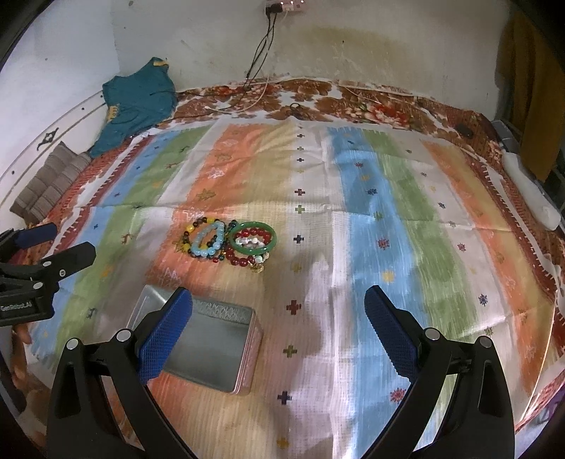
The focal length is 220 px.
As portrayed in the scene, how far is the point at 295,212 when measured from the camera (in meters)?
0.365

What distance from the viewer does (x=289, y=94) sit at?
75.4cm

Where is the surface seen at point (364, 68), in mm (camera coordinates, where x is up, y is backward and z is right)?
(719, -707, 365)

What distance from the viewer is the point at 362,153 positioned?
499mm

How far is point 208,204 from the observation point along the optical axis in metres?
0.396

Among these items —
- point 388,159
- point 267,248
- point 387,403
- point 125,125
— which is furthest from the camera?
point 125,125

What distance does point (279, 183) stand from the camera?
1.387 ft

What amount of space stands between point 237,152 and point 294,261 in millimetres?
339

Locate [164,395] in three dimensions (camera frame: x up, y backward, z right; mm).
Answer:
(-198, -176, -141)

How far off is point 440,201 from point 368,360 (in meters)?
0.383

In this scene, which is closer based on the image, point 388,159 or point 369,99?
point 388,159

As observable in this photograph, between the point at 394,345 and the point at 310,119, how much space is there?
28.27 inches

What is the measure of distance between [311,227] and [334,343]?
0.182m

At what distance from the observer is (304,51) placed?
69.9 cm

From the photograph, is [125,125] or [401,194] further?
[125,125]

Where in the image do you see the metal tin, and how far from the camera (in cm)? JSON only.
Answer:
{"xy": [212, 350], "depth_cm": 22.6}

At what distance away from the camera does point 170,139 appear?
0.600 m

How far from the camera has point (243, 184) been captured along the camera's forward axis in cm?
42.6
